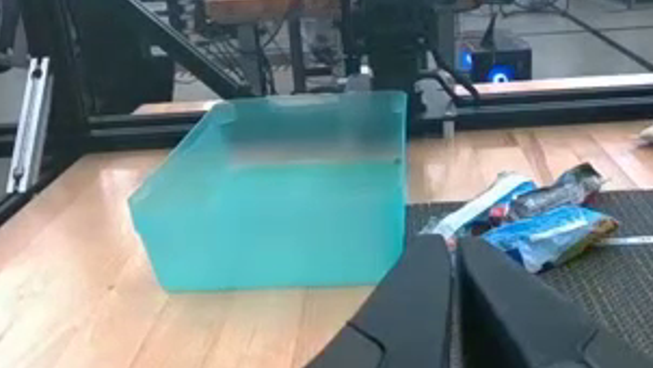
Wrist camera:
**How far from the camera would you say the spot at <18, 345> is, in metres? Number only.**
0.458

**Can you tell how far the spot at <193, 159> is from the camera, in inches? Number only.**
24.5

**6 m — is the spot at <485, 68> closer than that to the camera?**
Yep.

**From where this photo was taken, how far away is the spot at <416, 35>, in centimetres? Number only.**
71.5

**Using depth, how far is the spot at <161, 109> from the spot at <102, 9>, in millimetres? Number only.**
159

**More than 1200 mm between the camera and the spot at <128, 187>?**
Nope.

